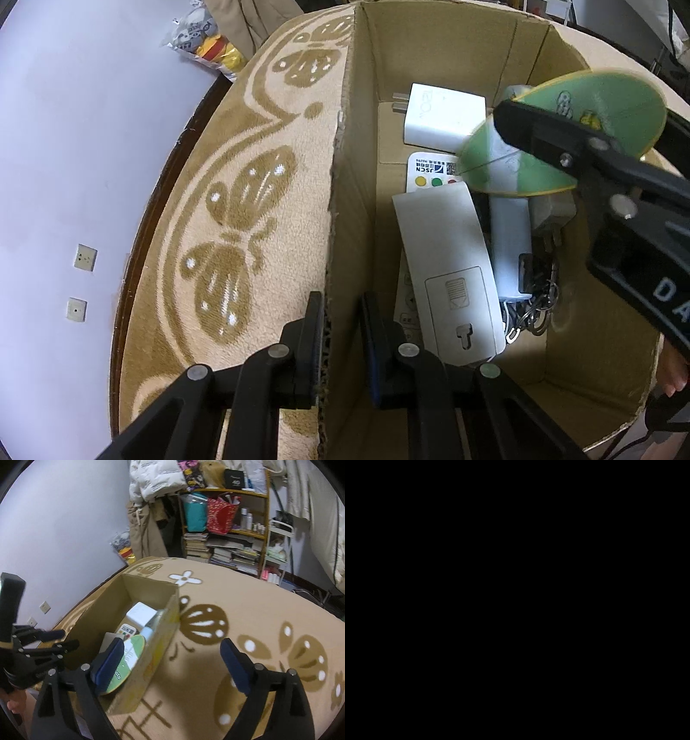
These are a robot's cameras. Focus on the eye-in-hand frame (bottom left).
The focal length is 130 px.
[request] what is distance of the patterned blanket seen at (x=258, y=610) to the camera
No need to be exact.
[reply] 29 cm.
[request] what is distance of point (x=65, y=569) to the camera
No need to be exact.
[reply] 83 cm.
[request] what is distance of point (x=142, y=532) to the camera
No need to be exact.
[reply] 99 cm.
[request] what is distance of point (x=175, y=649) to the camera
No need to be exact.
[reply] 26 cm.
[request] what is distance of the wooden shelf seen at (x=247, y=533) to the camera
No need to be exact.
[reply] 75 cm.
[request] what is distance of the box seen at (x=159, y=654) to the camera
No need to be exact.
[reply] 23 cm.
